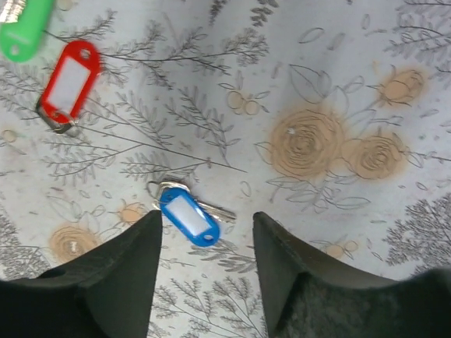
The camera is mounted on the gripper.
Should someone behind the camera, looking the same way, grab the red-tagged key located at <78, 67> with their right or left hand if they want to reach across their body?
Right.
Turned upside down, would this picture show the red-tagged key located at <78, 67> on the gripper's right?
Yes.
